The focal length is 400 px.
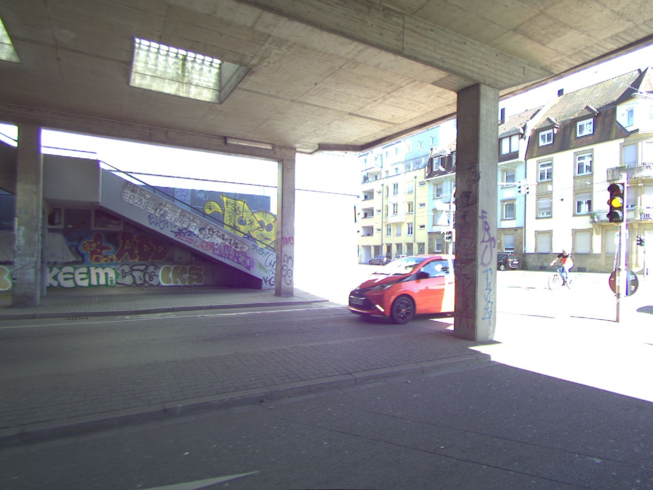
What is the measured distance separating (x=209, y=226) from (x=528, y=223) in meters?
36.0

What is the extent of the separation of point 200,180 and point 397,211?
147 feet

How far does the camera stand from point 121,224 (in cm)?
1452

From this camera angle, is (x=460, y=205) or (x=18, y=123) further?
(x=18, y=123)

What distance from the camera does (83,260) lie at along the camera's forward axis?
13.9 metres

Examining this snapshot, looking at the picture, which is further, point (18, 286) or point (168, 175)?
point (168, 175)

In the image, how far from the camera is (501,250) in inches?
1714

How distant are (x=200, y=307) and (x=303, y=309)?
301cm

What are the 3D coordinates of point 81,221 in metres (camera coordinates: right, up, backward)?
(-8.38, 0.78, -13.94)

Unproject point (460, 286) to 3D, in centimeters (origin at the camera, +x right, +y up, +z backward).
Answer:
(222, -66, -657)

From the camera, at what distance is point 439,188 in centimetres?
5143

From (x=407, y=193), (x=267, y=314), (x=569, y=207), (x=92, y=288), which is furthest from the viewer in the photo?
(x=407, y=193)

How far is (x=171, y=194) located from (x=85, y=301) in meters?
5.40

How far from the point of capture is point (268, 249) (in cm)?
1518

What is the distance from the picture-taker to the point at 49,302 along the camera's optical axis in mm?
10673

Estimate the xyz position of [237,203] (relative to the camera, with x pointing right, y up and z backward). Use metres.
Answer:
(-3.62, 1.62, -16.53)

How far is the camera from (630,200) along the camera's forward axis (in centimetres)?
3259

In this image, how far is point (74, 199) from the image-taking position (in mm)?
11238

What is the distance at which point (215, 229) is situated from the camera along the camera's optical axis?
14.2 meters

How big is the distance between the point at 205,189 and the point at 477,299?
12.2 meters

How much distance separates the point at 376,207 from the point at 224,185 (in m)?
49.3

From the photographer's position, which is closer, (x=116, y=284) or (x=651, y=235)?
(x=116, y=284)

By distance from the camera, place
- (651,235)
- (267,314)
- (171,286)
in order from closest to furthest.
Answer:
1. (267,314)
2. (171,286)
3. (651,235)
